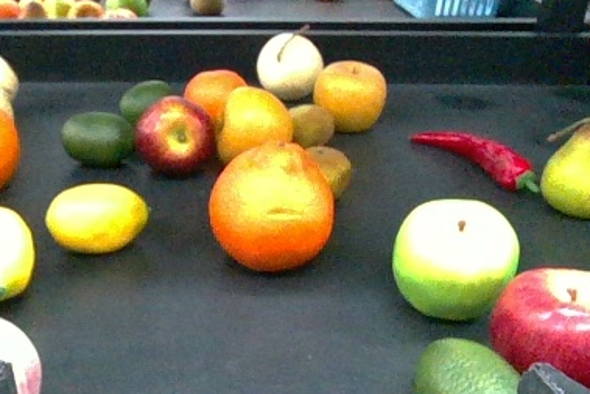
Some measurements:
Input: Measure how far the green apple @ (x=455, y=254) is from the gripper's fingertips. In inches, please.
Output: 13.5
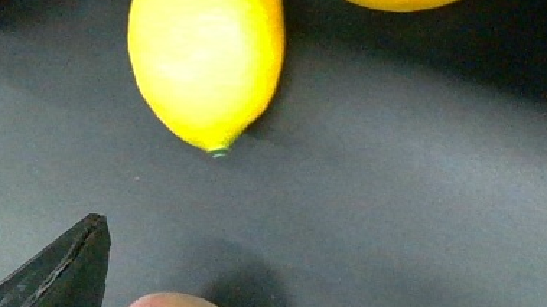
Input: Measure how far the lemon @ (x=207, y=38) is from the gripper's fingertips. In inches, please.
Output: 5.3
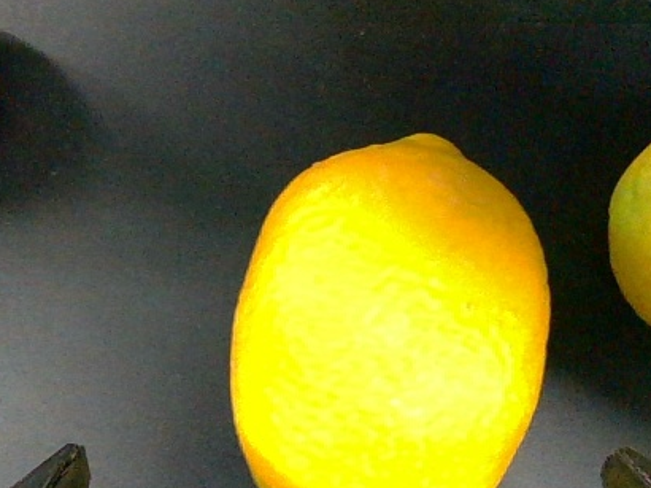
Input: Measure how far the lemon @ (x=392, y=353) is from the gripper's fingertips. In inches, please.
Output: 0.8
